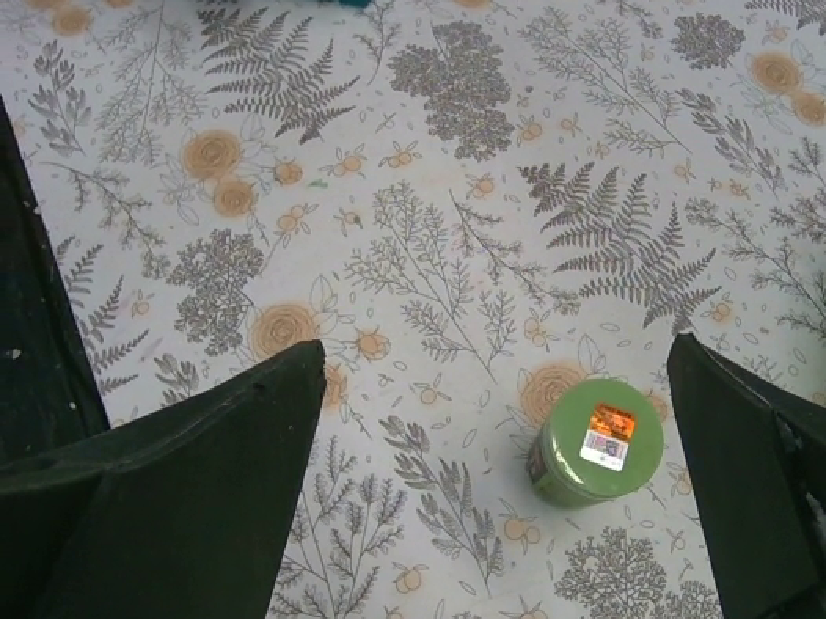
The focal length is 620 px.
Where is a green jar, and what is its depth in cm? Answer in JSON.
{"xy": [599, 445], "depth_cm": 25.5}
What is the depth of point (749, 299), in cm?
40.0
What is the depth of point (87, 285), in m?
0.384
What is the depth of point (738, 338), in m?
0.390
